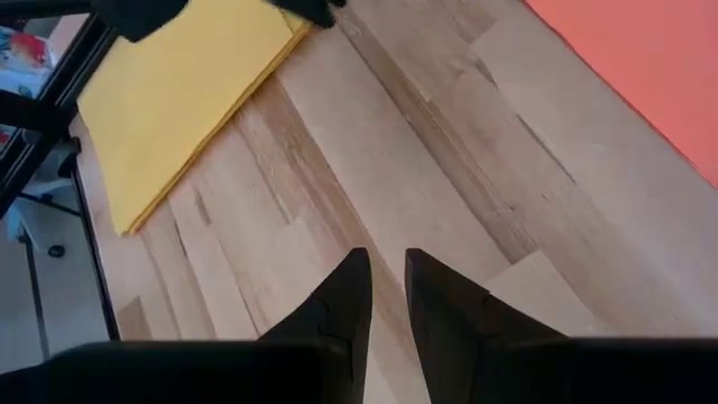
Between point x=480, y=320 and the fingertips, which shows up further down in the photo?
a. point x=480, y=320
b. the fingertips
a

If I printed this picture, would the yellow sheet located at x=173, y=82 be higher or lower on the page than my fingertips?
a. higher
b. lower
a

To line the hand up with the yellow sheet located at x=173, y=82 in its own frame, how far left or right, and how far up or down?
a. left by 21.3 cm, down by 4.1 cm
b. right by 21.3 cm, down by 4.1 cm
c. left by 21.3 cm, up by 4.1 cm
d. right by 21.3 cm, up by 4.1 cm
c

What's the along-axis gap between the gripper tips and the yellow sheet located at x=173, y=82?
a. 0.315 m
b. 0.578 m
a

